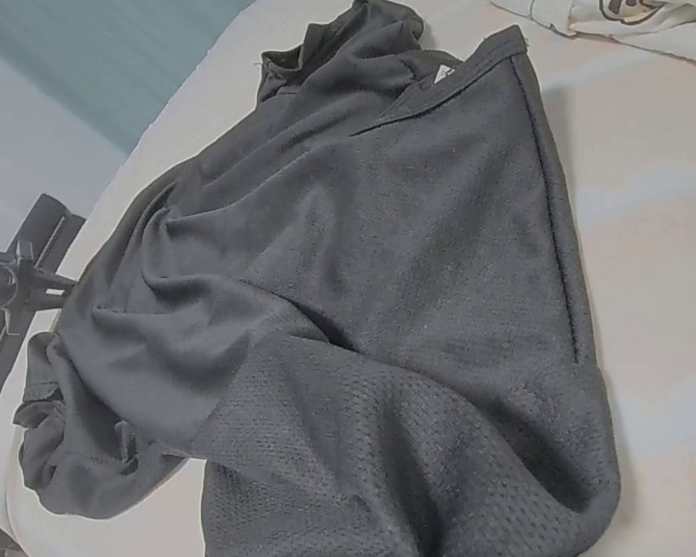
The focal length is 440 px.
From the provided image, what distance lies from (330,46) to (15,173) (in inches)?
92.05

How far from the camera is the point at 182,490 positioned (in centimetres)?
19.1

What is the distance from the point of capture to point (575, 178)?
0.143 metres

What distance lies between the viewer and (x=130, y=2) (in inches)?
66.29

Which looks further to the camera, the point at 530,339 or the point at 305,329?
the point at 305,329

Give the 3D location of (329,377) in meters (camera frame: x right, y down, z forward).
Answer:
(-0.006, 0.029, 0.127)

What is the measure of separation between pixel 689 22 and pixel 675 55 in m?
0.015

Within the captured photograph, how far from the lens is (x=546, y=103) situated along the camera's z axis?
6.90 inches

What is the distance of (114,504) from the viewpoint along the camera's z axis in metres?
0.221

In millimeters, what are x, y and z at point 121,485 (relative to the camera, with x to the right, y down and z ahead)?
(-130, 111, 220)

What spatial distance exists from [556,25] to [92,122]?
2.711 meters

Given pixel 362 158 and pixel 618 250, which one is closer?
pixel 618 250

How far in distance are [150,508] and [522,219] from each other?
219mm

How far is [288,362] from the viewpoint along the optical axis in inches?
5.59

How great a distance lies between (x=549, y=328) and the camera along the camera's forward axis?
113mm

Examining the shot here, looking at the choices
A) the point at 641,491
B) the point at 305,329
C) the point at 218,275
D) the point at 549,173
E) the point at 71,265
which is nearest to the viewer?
the point at 641,491

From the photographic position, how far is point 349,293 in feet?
0.550

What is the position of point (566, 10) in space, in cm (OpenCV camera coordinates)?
(10.1, -13.2, 18.1)

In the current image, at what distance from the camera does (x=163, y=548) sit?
0.589 feet

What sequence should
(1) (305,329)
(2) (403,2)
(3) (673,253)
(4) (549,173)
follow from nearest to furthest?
(3) (673,253), (4) (549,173), (1) (305,329), (2) (403,2)

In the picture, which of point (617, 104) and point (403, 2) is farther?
point (403, 2)

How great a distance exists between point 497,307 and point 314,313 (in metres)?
0.075

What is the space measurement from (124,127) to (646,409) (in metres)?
2.719
